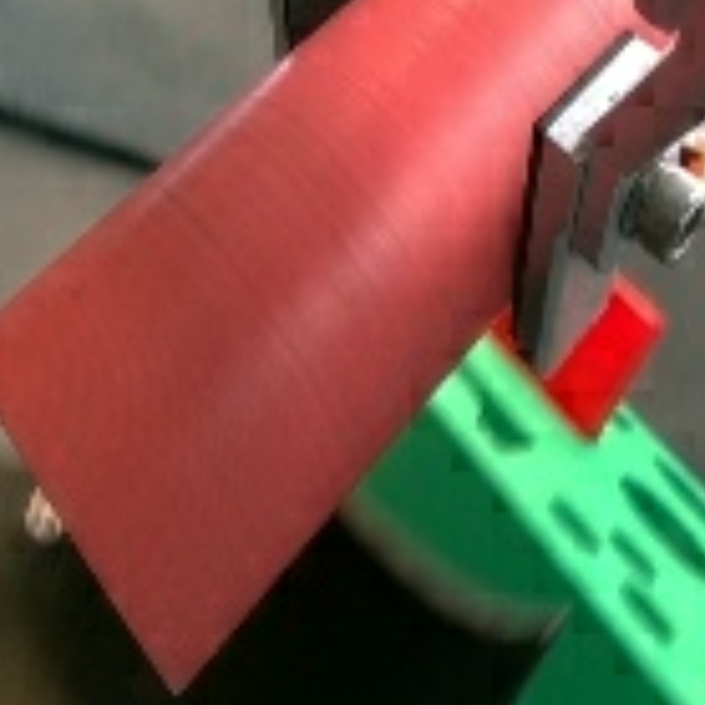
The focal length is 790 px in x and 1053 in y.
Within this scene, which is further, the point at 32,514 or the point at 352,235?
the point at 32,514

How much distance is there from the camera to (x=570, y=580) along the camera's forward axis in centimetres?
24.2

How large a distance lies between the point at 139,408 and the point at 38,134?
0.305 meters

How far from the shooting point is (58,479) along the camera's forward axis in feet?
0.309

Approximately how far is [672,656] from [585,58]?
0.174 metres

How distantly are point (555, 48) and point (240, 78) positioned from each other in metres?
0.380

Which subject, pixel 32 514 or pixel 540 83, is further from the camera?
pixel 32 514

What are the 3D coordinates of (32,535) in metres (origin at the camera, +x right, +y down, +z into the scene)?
(-0.074, 0.032, 0.188)

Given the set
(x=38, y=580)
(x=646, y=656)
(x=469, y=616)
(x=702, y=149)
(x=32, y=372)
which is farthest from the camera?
(x=702, y=149)

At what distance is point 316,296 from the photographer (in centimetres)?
10.2

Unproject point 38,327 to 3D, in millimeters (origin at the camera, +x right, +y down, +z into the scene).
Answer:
(-39, -2, 99)

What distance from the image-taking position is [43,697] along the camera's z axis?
163 mm

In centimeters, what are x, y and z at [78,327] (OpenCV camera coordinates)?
(-3.3, -0.2, 9.8)

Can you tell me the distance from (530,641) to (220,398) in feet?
0.258

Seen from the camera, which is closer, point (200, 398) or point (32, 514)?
point (200, 398)

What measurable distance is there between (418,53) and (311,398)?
0.135ft

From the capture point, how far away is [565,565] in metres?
0.243

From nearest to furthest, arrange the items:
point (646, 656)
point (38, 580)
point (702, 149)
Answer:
point (38, 580)
point (646, 656)
point (702, 149)

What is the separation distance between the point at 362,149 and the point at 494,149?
0.064 ft

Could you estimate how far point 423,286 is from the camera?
0.109 meters

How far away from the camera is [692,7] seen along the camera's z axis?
0.093m

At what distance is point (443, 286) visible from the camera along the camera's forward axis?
0.111m

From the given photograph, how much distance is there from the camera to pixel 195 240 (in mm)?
102
